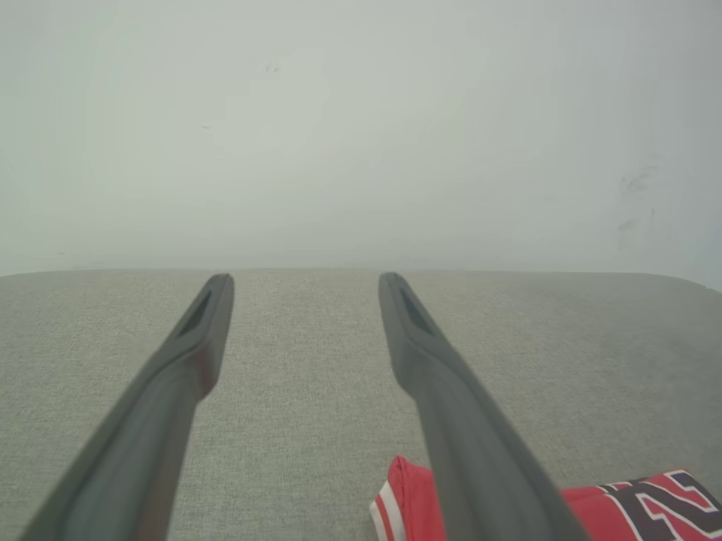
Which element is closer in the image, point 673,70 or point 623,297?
point 623,297

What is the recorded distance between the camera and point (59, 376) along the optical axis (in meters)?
0.269

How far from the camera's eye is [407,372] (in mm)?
83

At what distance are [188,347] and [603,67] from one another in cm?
82.0

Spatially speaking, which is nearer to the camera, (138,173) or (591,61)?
(138,173)

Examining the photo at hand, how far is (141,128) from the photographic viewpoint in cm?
53.9

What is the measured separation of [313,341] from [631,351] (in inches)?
12.62

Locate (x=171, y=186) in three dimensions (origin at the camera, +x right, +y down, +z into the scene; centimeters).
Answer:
(-32.0, -14.3, 58.9)

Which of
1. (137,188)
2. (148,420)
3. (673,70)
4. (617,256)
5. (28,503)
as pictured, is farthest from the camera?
(617,256)

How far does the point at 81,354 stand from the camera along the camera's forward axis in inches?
11.54

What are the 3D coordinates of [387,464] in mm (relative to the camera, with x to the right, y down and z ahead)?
(17, 127, 247)

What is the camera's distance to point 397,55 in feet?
1.882

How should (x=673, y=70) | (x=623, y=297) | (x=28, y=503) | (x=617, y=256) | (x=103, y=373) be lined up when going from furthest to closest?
(x=617, y=256), (x=673, y=70), (x=623, y=297), (x=103, y=373), (x=28, y=503)

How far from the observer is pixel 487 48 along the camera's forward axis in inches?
23.50

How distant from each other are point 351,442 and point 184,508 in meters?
0.110

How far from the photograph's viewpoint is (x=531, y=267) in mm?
812

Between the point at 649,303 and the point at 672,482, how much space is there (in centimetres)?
32.9

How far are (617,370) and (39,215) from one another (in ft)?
2.746

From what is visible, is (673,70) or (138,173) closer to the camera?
(138,173)

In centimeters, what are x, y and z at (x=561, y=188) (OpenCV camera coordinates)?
(38.5, -16.0, 74.1)

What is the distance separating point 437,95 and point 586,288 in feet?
1.217

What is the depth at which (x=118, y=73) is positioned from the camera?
49.8 centimetres

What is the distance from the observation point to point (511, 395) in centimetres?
31.6
